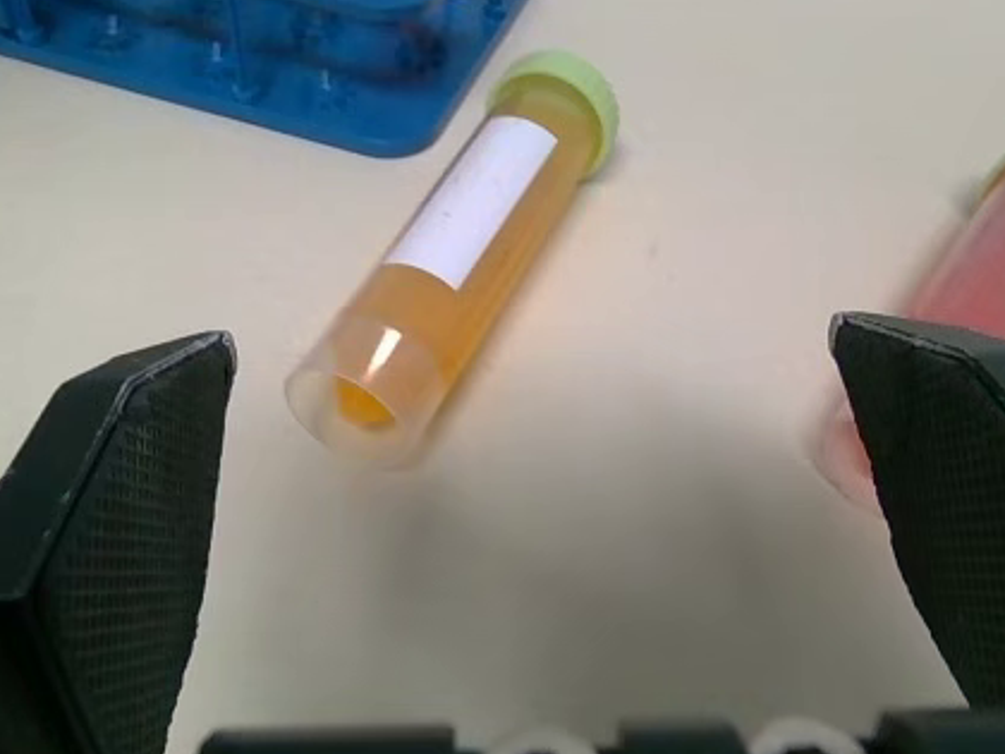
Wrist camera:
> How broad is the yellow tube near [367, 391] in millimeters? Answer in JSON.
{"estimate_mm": 27}
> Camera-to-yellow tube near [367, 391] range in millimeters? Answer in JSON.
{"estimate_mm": 177}
